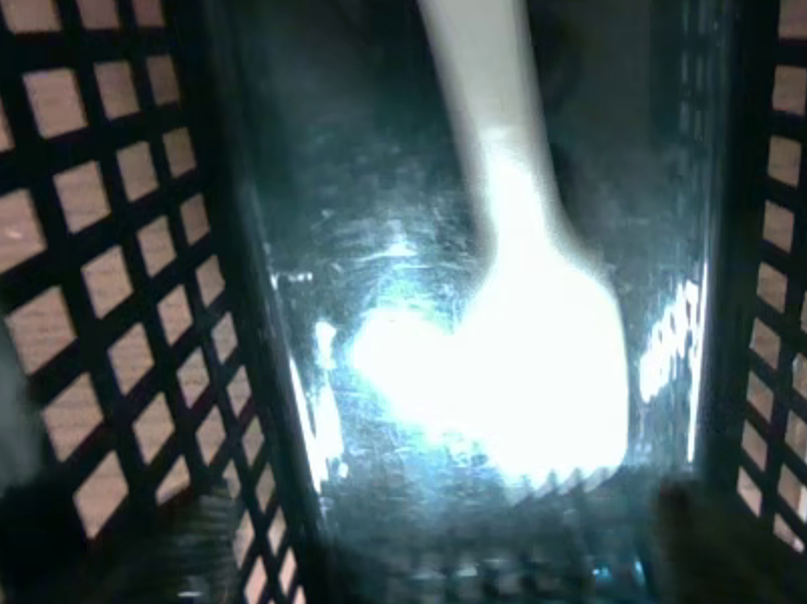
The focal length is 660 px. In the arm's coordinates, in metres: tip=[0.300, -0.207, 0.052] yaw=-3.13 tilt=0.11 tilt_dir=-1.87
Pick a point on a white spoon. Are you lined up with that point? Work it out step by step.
White spoon: at (540, 371)
Going straight down, the gripper lands at: (428, 338)
Offset right in the picture ≈ 0.026 m
Offset up in the picture ≈ -0.008 m
Picture right, in the arm's axes = (cos(yaw), sin(yaw)) = (cos(-3.13), sin(-3.13)) = (-1.000, -0.012)
Picture up, in the arm's axes = (-sin(yaw), cos(yaw)) = (0.012, -1.000)
Move = offset right · picture right + offset up · picture up = 0.026 · (-1.000, -0.012) + (-0.008) · (0.012, -1.000) = (-0.026, 0.008) m
Target = tip + move = (0.300, -0.207) + (-0.026, 0.008) = (0.274, -0.199) m
Distance to move = √((-0.026)² + 0.008²) = 0.027 m
Lined up (within 0.02 m)? 0.027 ≥ 0.02, so no
